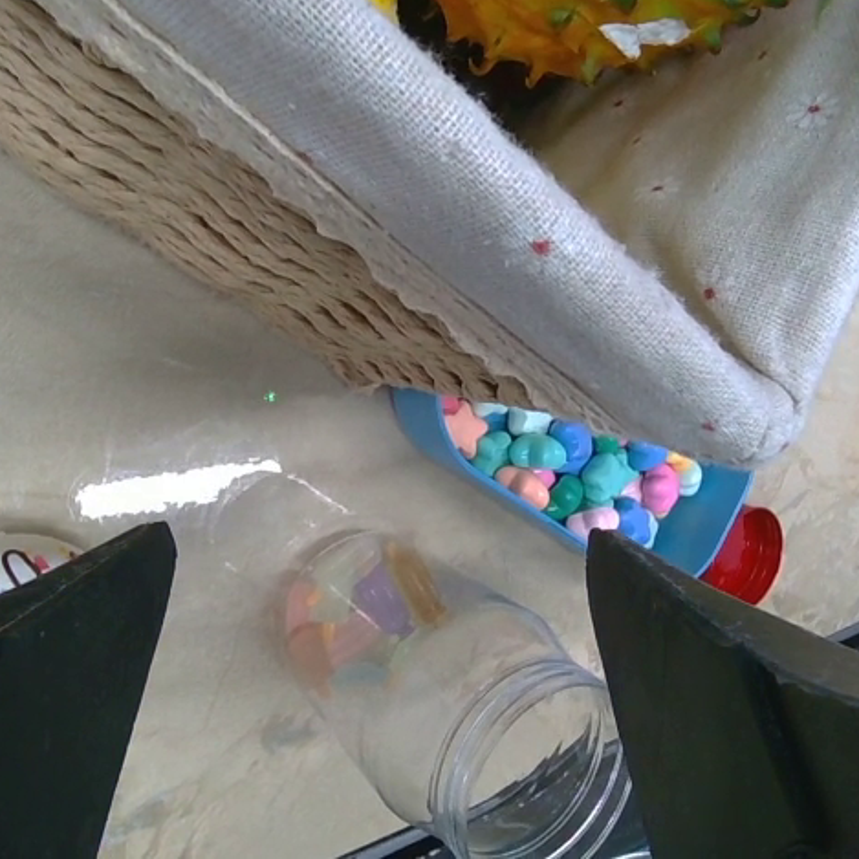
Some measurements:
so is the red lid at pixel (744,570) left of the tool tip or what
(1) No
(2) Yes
1
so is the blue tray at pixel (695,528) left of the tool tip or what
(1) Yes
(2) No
2
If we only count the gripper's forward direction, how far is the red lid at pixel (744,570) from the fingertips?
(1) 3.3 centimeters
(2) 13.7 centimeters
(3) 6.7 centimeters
2
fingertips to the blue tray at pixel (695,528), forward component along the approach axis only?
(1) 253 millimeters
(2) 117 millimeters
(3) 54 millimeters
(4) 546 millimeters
2
